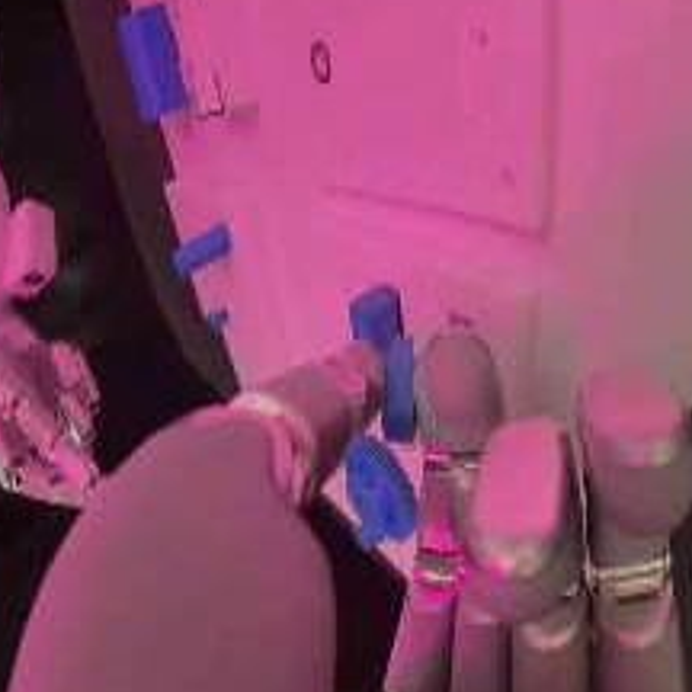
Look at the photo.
Question: What's the distance to point (379, 318) from the camera position?
a. 69.7 centimeters b. 44.0 centimeters c. 17.5 centimeters d. 27.8 centimeters
Answer: c

Question: Okay, point (334, 123) versus point (655, 273): which one's closer to the camera?
a. point (655, 273) b. point (334, 123)
Answer: a

Question: What depth would a depth sensor at the camera report for point (360, 264)?
a. 122.4 centimeters b. 37.2 centimeters c. 67.5 centimeters d. 20.5 centimeters
Answer: d

Question: Less than 6 centimeters between the lens and point (594, 116)?
a. No b. Yes
Answer: a

Question: Camera-to-point (309, 235) range?
a. 13.2 centimeters b. 40.7 centimeters c. 71.5 centimeters d. 23.1 centimeters
Answer: d

Question: Estimate depth: point (270, 296).
a. 30.1 centimeters b. 51.7 centimeters
Answer: a

